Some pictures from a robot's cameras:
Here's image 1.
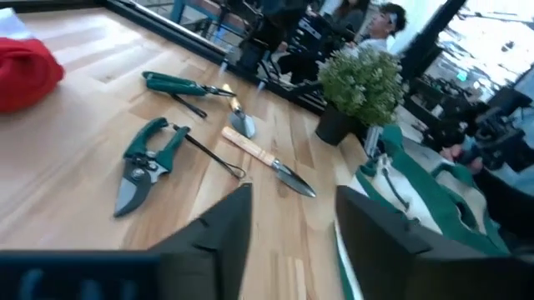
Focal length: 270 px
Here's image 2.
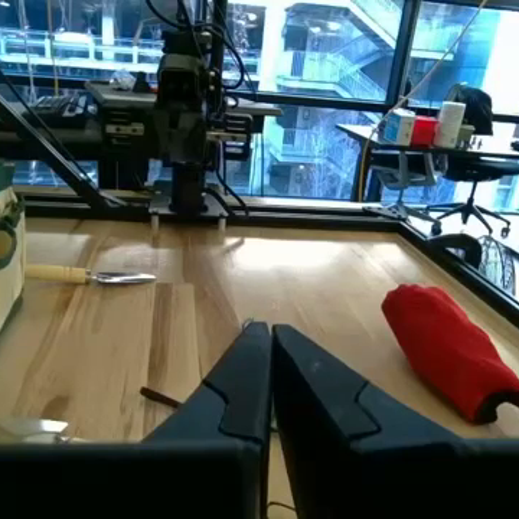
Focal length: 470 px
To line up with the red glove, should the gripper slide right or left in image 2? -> Right
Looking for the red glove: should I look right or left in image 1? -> Left
